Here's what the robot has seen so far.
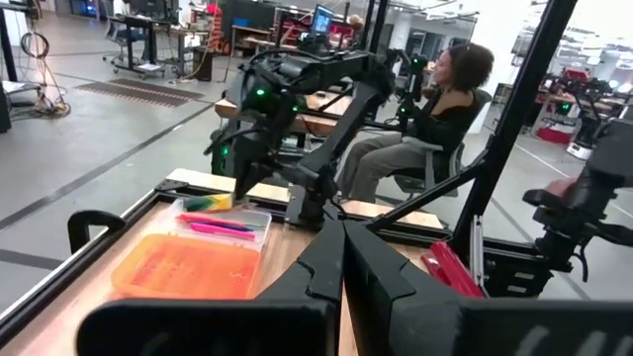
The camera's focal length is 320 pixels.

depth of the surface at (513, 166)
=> 4.57m
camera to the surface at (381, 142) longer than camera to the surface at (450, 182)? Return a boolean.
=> true
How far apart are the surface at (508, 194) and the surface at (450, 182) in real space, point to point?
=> 3.45m
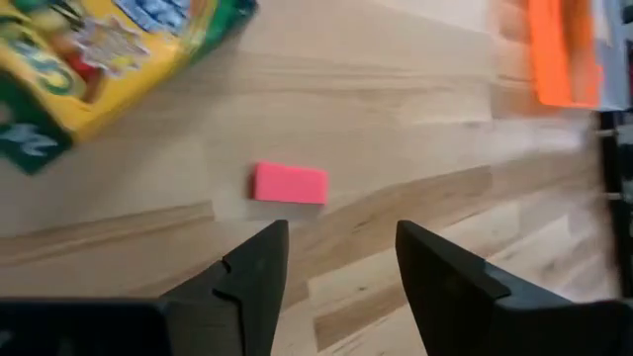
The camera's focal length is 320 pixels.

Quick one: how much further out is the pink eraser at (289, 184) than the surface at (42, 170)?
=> 0.06m
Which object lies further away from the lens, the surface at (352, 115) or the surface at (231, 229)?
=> the surface at (352, 115)
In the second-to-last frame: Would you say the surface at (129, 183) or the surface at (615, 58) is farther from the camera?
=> the surface at (615, 58)
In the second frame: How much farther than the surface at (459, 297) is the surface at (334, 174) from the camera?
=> 0.15m
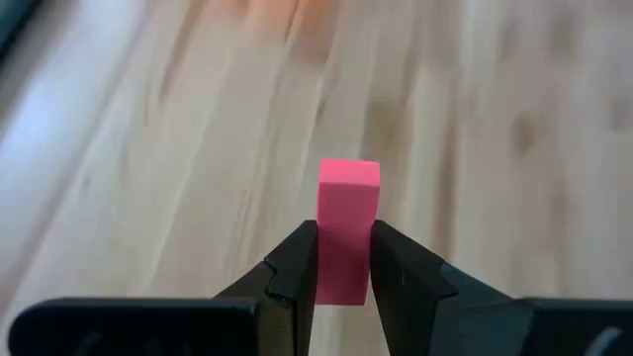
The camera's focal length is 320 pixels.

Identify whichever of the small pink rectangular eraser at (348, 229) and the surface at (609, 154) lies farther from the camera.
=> the surface at (609, 154)
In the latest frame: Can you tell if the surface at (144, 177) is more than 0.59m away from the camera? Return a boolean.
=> false
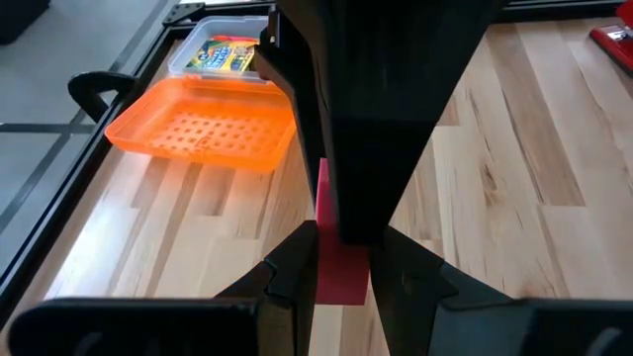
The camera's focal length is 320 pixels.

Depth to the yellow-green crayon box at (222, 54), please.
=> 0.46m
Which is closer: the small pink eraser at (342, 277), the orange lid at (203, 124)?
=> the small pink eraser
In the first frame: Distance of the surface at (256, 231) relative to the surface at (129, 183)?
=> 2.31m
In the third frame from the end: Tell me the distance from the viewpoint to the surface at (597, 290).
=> 0.52m
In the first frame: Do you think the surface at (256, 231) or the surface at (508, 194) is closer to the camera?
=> the surface at (256, 231)
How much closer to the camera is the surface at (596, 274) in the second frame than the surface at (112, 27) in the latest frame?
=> 2.04m
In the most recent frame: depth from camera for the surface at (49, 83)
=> 2.23m
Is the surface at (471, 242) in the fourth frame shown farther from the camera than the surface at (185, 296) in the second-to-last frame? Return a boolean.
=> true
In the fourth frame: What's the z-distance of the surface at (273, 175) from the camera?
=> 0.37m
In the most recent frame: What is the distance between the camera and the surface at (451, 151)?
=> 0.36m
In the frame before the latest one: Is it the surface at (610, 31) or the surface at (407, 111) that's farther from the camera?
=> the surface at (610, 31)
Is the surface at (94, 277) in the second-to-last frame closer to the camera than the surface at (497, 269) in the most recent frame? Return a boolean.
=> true
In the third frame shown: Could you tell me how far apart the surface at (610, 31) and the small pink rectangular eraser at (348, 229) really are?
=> 0.46m
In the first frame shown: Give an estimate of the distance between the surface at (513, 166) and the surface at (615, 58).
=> 2.09m
